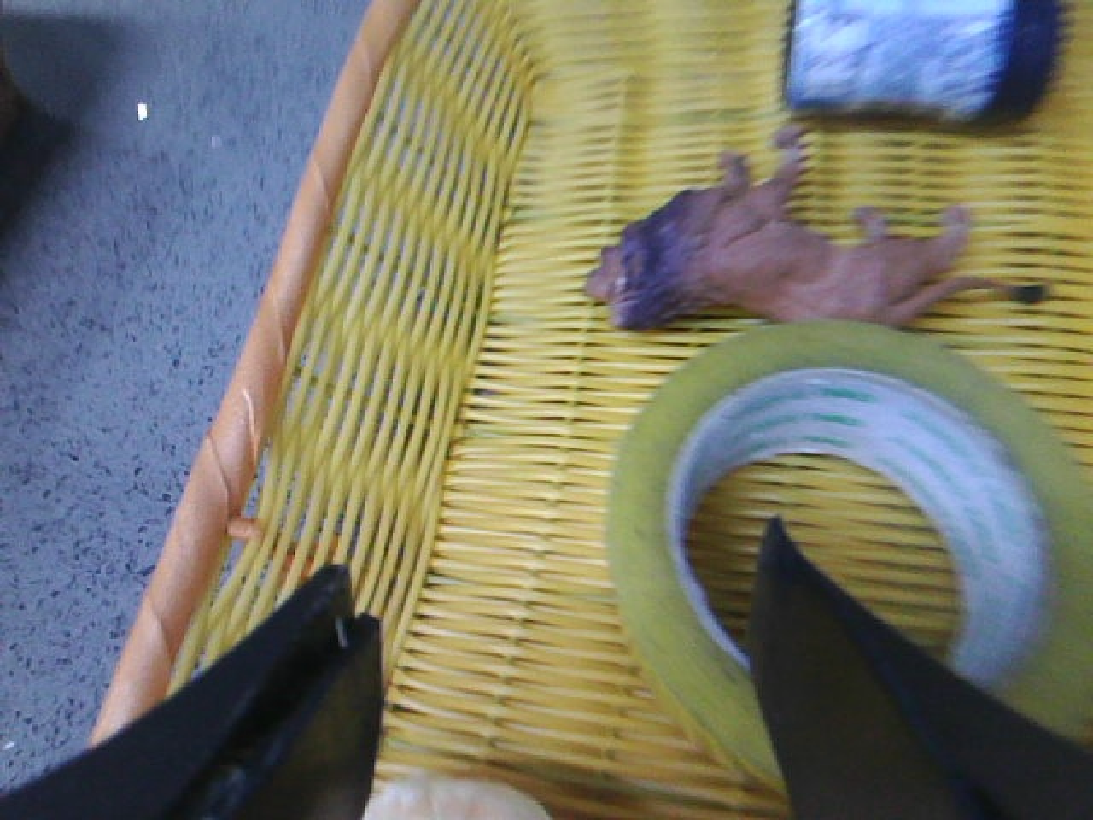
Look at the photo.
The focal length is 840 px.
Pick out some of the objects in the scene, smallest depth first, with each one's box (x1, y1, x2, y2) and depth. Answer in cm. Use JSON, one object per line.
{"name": "tape roll", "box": [606, 321, 1093, 782], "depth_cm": 19.7}
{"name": "brown toy lion", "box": [586, 125, 1045, 330], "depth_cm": 25.5}
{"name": "blue battery", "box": [784, 0, 1064, 123], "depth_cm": 26.0}
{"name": "yellow wicker basket", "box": [96, 0, 1093, 818], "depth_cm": 26.7}

